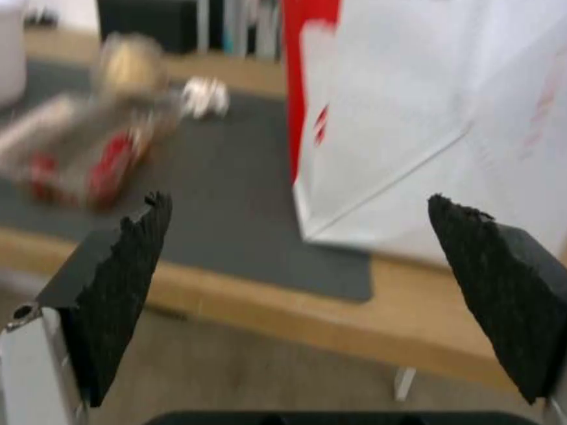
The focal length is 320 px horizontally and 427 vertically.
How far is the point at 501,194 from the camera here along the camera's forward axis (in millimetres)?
229

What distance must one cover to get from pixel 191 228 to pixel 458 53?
0.762 ft

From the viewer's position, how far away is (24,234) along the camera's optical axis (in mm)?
252

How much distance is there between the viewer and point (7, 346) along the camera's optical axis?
0.069m

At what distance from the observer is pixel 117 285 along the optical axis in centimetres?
9.5

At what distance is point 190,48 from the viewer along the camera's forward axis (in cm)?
76.0

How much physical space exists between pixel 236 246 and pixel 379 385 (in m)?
0.972

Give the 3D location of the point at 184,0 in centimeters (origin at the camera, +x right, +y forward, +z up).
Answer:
(-22.2, 69.3, 35.5)

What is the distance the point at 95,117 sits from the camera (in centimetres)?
39.6

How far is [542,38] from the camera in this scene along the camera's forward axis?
0.195 meters

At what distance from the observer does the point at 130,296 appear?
4.00 inches

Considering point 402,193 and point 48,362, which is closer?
point 48,362

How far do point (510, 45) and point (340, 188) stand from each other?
13.1 cm

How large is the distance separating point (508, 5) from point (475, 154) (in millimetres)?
72

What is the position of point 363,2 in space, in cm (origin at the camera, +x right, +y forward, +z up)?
(5.5, 21.6, 10.9)

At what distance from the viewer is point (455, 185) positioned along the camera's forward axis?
0.234 metres

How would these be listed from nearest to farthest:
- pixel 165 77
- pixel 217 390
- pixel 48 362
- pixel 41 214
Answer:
pixel 48 362
pixel 41 214
pixel 165 77
pixel 217 390

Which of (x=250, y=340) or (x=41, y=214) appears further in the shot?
(x=250, y=340)

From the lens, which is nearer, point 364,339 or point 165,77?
point 364,339

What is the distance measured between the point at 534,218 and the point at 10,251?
0.401 m

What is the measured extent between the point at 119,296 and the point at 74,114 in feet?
1.192

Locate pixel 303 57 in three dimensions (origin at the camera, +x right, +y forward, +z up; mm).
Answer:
(16, 252, 93)

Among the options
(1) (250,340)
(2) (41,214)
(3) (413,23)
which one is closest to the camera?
(3) (413,23)
